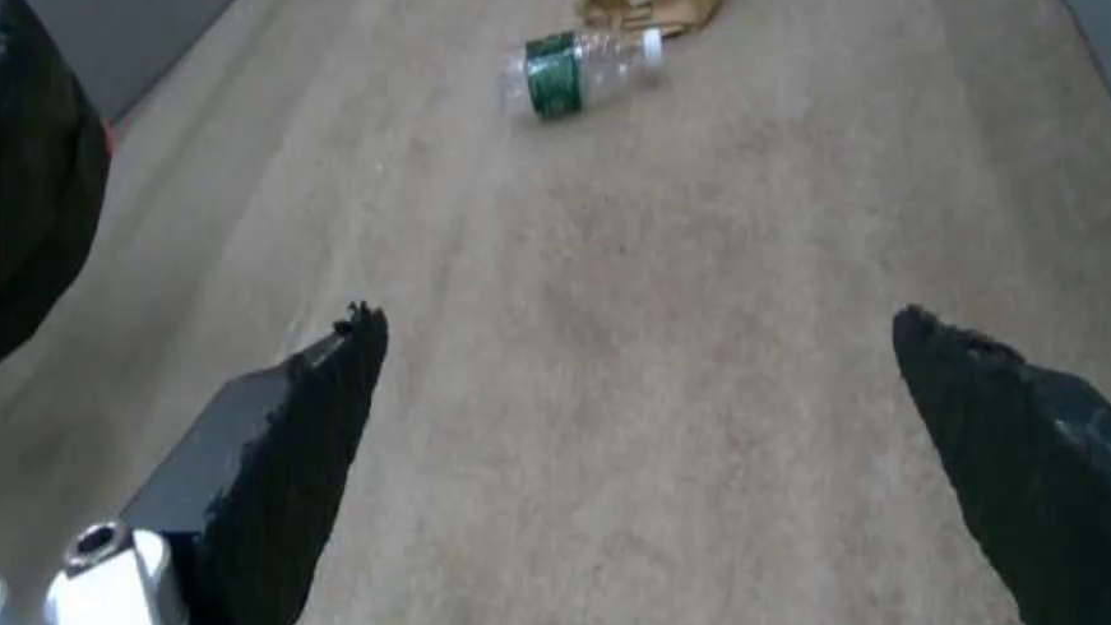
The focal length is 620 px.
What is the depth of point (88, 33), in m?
0.912
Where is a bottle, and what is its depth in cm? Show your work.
Position in the image: (570, 72)
Opposite edges: (501, 90), (662, 50)
Apparent size = √((662 - 501)² + (90 - 50)²) = 166 px
Actual size ≈ 17.7 cm
Depth = focal length · actual size / apparent size = 620 · 17.7 / 166 = 66.1 cm
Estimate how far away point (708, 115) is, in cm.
63.1
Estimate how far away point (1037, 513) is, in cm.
8.9
